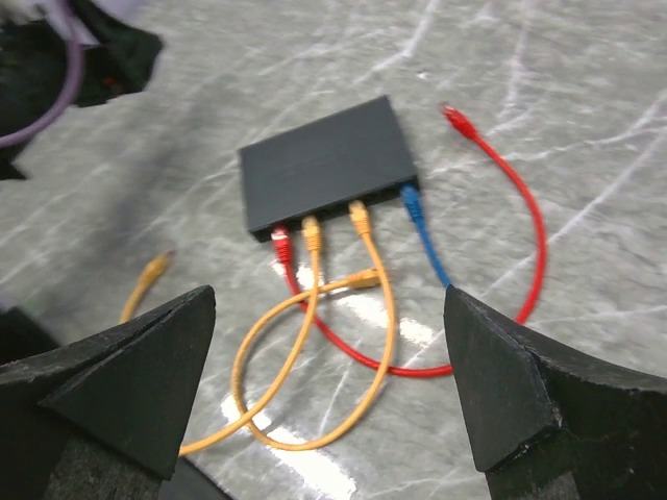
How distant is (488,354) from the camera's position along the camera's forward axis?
0.337 feet

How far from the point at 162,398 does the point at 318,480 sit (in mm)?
221

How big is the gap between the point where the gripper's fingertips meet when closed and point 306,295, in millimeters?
189

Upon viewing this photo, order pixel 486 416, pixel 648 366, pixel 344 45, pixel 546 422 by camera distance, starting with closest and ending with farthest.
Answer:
pixel 546 422
pixel 486 416
pixel 648 366
pixel 344 45

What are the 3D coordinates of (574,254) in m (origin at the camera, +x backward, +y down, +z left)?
(-0.307, 0.005, -0.176)

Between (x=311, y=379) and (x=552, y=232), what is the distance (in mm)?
221

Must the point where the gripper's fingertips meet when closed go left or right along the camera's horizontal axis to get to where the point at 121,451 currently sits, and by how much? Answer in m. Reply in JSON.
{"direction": "left", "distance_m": 0.043}

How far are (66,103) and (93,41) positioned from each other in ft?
0.206

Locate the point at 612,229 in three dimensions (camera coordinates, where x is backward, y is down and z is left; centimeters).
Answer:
(-30.7, -1.4, -20.4)

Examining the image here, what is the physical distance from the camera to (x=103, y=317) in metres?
0.400

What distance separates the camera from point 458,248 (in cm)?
33.3

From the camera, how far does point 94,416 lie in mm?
79

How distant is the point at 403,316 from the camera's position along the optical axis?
32.1 centimetres

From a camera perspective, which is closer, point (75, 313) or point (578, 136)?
point (578, 136)

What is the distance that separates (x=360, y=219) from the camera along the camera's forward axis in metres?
0.347

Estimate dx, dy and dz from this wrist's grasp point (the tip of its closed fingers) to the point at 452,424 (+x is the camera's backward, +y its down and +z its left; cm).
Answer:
(-13.1, 10.3, -8.2)

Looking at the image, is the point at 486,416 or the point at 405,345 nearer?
the point at 486,416

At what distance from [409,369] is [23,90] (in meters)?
0.380

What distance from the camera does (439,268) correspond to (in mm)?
316

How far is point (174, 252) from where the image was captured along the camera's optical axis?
41.1 centimetres

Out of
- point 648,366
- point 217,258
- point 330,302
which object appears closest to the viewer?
point 648,366

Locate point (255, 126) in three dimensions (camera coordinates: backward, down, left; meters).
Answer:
(-0.456, -0.135, 0.095)

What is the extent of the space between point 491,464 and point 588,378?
46mm

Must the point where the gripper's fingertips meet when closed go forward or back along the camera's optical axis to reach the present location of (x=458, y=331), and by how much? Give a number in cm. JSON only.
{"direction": "back", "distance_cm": 1.9}

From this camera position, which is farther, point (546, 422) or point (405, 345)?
point (405, 345)

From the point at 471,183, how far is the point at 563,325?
136 millimetres

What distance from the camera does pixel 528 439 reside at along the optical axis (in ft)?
0.261
